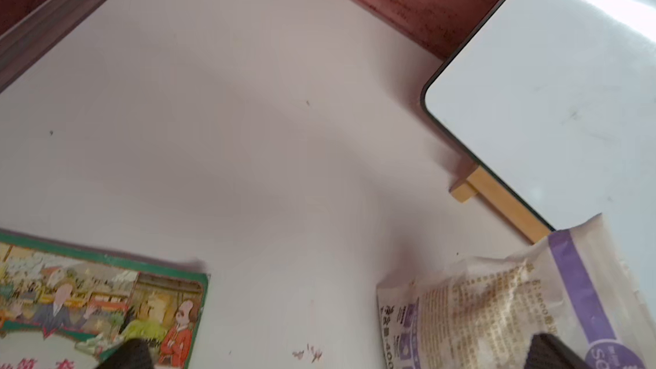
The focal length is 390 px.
### To push the wooden stand located at (480, 185) off the nearer of the photo's left and right edges, which side of it do I poke, left or right?
A: left B: right
A

### If the wooden stand located at (480, 185) were pushed directly toward the centre of the photo, which way would it move in the image, left or right?
A: left B: right
A

